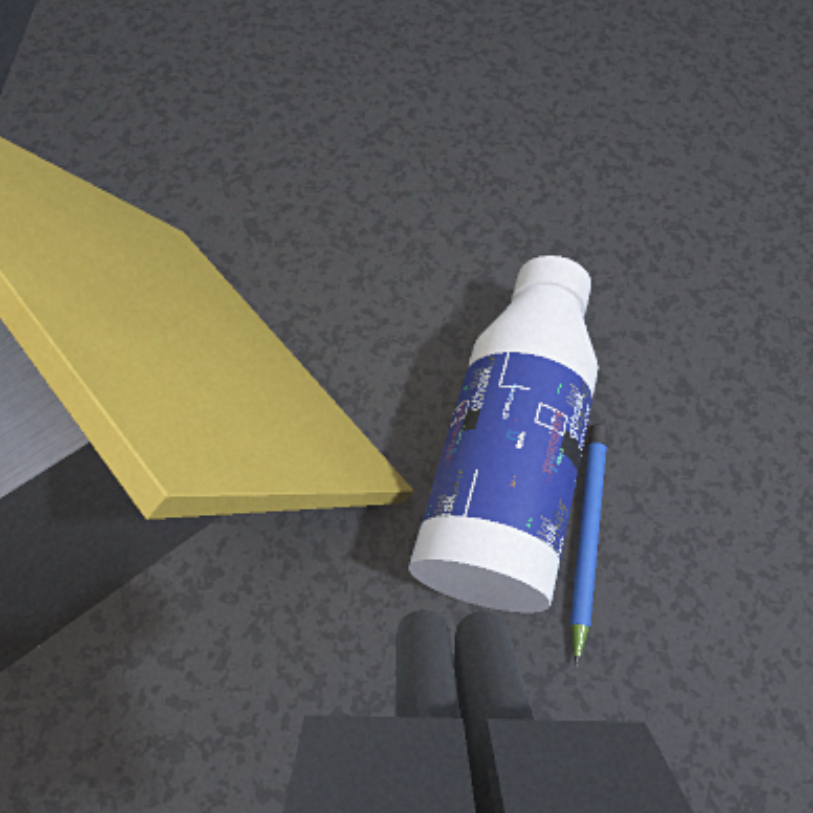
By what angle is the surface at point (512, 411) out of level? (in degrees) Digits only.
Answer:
12
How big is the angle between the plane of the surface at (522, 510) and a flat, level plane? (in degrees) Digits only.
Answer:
14
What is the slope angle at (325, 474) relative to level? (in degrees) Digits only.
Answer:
58
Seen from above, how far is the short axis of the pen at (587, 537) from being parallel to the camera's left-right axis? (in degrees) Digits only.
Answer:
7
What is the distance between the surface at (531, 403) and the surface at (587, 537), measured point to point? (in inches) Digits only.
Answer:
2.4
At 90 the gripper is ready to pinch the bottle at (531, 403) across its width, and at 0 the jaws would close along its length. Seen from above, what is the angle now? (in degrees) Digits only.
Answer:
75
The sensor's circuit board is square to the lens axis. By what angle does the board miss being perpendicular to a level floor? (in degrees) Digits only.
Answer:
62
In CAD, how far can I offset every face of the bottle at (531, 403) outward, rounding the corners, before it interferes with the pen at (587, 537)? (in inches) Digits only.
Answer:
0.5
